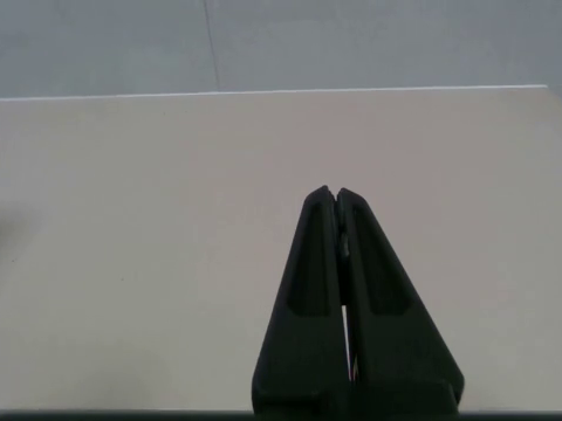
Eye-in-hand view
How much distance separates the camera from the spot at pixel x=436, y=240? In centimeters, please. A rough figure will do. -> 38 centimeters
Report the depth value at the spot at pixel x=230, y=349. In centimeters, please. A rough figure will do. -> 31 centimeters
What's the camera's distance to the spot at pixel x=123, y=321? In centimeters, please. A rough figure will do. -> 34 centimeters
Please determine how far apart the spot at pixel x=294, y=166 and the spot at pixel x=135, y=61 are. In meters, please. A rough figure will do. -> 0.41 meters
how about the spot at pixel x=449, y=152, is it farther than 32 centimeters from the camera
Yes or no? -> Yes
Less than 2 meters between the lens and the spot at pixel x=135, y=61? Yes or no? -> Yes
